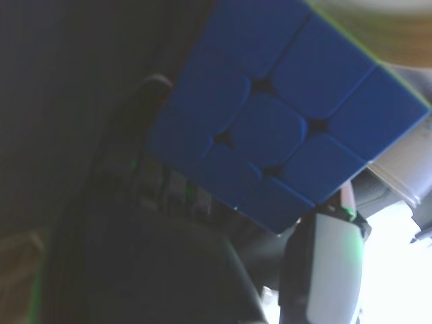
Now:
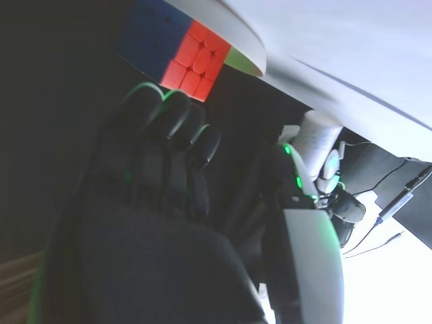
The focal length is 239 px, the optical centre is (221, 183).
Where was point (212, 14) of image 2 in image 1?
out of view
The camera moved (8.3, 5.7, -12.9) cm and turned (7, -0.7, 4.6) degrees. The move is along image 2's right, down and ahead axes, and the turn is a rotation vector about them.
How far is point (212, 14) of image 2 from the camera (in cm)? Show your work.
Same point in image 1: out of view, so can't triangulate
Estimated depth ~ 17.9 cm
